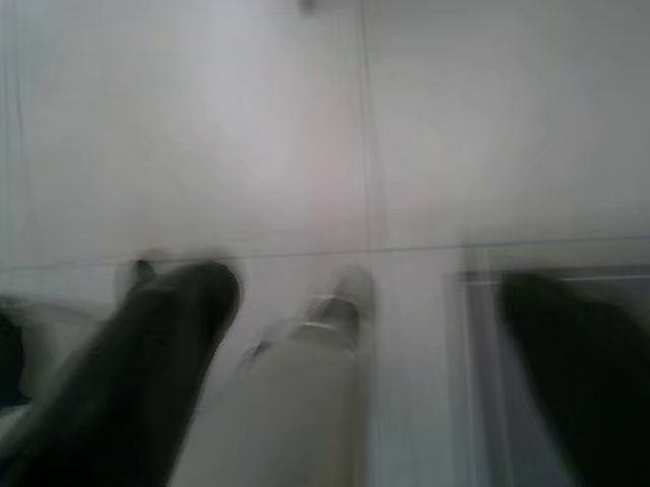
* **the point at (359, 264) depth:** 62.0 centimetres
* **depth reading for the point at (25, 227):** 66.2 centimetres
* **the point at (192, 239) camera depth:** 63.9 centimetres
